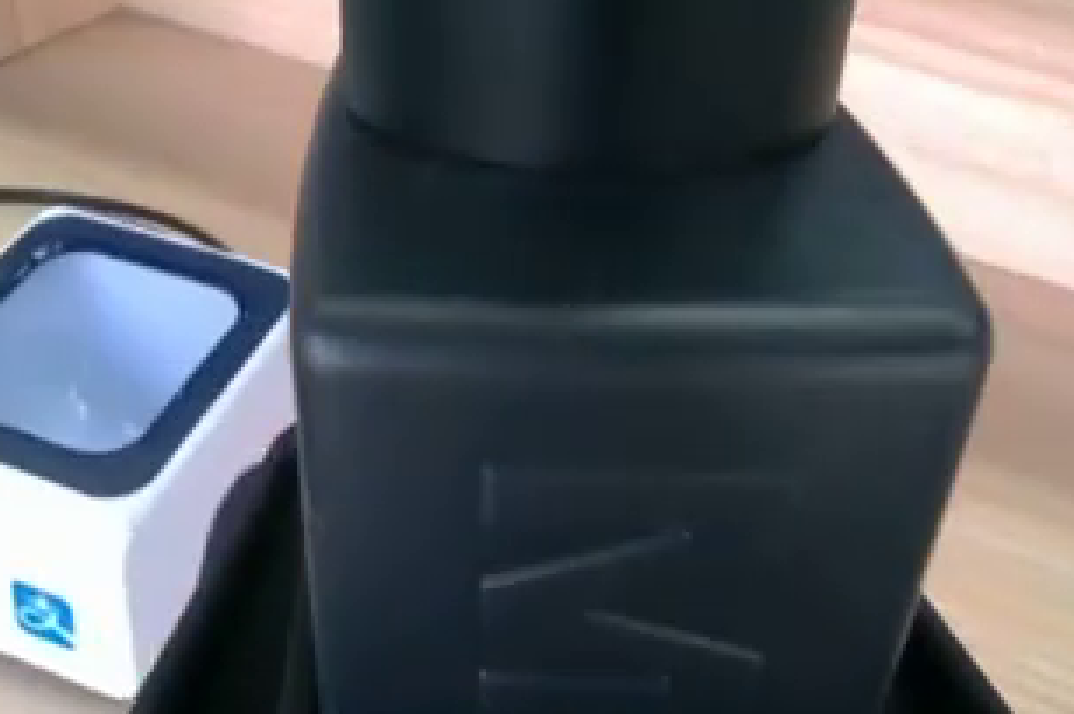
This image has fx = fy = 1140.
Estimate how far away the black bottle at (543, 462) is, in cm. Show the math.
Physical size ~ 3.5 cm
Opposite edges: (306, 462), (956, 462)
Size in the image = 956 - 306 = 650 px
Distance = focal length * physical size / size in the image = 1140 * 3.5 / 650 = 6.1 cm
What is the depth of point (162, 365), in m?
0.29
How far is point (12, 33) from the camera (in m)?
0.57
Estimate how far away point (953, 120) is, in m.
0.46
